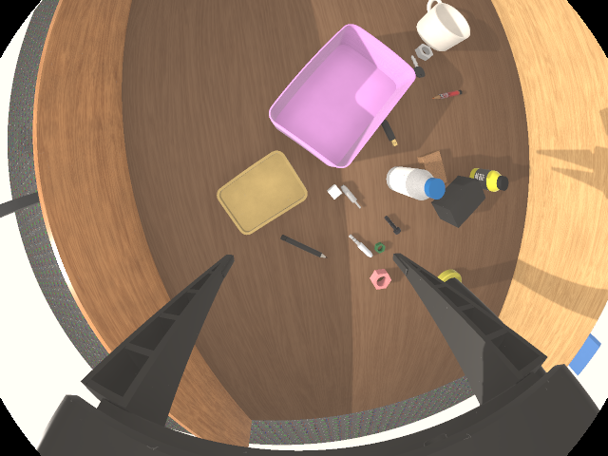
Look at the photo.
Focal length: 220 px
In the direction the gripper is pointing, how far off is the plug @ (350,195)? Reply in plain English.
Counting only the direction the gripper points, the plug @ (350,195) is ahead of the jaw tips by 255mm.
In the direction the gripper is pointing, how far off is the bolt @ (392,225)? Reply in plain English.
Counting only the direction the gripper points, the bolt @ (392,225) is ahead of the jaw tips by 254mm.
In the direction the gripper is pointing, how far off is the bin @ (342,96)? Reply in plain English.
Counting only the direction the gripper points, the bin @ (342,96) is ahead of the jaw tips by 266mm.
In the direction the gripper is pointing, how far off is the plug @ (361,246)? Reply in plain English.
Counting only the direction the gripper points, the plug @ (361,246) is ahead of the jaw tips by 253mm.
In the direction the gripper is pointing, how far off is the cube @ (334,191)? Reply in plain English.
Counting only the direction the gripper points, the cube @ (334,191) is ahead of the jaw tips by 247mm.
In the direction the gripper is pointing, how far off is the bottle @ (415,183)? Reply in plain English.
Counting only the direction the gripper points, the bottle @ (415,183) is ahead of the jaw tips by 163mm.
